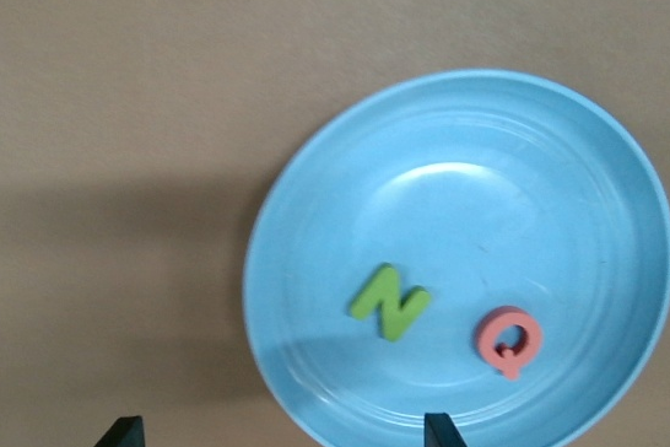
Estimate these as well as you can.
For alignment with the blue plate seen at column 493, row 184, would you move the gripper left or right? For alignment with the blue plate seen at column 493, row 184, the direction of travel is right.
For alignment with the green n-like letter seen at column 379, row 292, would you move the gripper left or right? For alignment with the green n-like letter seen at column 379, row 292, the direction of travel is right.
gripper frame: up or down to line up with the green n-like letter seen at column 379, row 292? To aim directly at the green n-like letter seen at column 379, row 292, the end effector must shift, in its own frame, up.
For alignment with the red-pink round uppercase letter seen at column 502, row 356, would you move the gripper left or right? For alignment with the red-pink round uppercase letter seen at column 502, row 356, the direction of travel is right.
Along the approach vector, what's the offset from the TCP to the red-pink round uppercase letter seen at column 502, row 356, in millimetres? The gripper's remaining advance to be level with the red-pink round uppercase letter seen at column 502, row 356 is 77 mm.
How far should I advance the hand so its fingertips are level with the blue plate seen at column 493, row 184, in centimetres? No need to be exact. Ignoring sideways offset, the blue plate seen at column 493, row 184 is ahead of the fingertips along the gripper's axis by 7 cm.
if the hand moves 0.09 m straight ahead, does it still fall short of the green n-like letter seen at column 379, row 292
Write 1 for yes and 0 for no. 0
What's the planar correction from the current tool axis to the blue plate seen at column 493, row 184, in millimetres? The in-plane displacement from the gripper axis to the blue plate seen at column 493, row 184 amounts to 96 mm right and 84 mm up.
